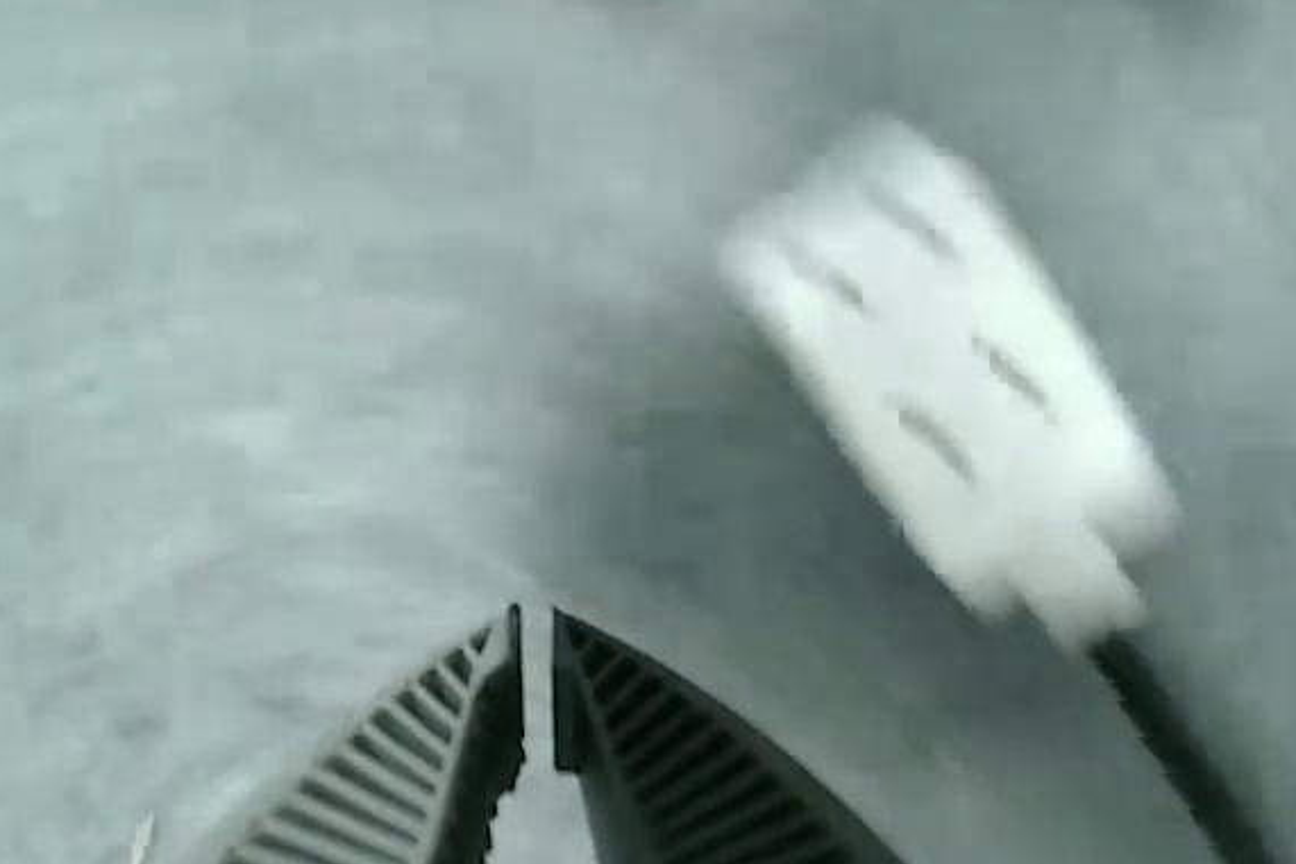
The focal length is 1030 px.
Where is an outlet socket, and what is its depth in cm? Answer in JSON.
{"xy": [943, 370], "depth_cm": 11.1}
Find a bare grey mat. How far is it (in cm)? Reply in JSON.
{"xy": [216, 325], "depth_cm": 15.3}
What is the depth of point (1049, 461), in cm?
10.9
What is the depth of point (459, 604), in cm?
14.4
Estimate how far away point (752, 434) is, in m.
0.14
